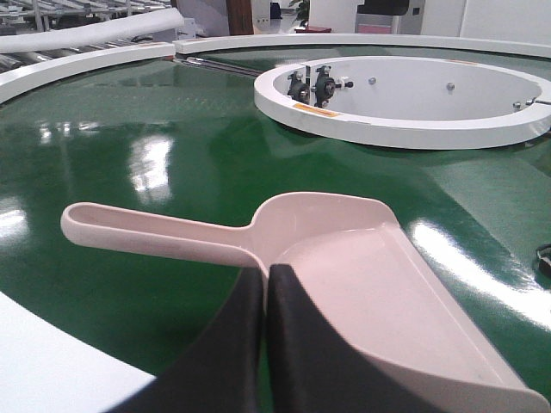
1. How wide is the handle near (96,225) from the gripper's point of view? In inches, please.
My estimate is 1.1 inches.
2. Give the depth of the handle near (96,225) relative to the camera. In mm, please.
Estimated at 245 millimetres.
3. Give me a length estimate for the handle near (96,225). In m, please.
It measures roughly 0.126 metres.
